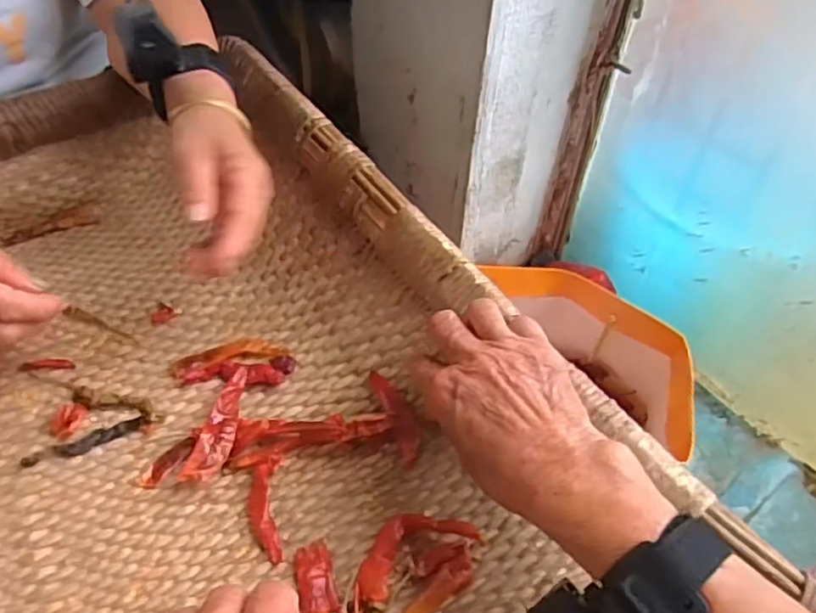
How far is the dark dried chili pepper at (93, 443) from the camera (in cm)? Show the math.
Edges: (22, 467), (150, 420)
True span ≈ 8.9 cm
Span in the image = √((150 - 22)² + (467 - 420)²) = 136 px
Focal length ≈ 660 px
Distance from the camera = focal length · true span / span in the image = 660 · 8.9 / 136 = 43.2 cm
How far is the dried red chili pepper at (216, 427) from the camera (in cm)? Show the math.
Edges: (245, 367), (189, 481)
True span ≈ 8.5 cm
Span in the image = √((245 - 189)² + (481 - 367)²) = 127 px
Distance from the camera = focal length · true span / span in the image = 660 · 8.5 / 127 = 44.2 cm
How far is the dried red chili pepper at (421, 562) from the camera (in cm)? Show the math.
Edges: (359, 567), (474, 566)
True span ≈ 6.6 cm
Span in the image = √((474 - 359)² + (567 - 566)²) = 115 px
Distance from the camera = focal length · true span / span in the image = 660 · 6.6 / 115 = 37.9 cm
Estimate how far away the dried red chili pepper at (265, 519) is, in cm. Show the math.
Edges: (266, 460), (272, 564)
True span ≈ 6.2 cm
Span in the image = √((272 - 266)² + (564 - 460)²) = 104 px
Distance from the camera = focal length · true span / span in the image = 660 · 6.2 / 104 = 39.3 cm
